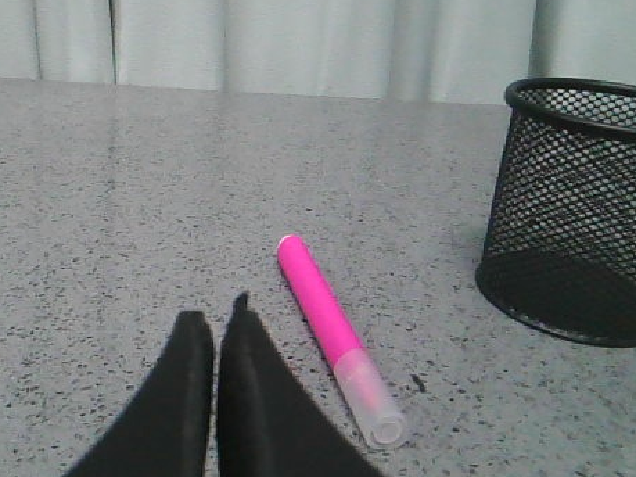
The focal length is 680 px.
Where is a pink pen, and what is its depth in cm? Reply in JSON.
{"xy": [378, 418], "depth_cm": 23.0}
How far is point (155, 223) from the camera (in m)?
0.38
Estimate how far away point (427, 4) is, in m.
0.65
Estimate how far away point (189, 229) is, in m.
0.38
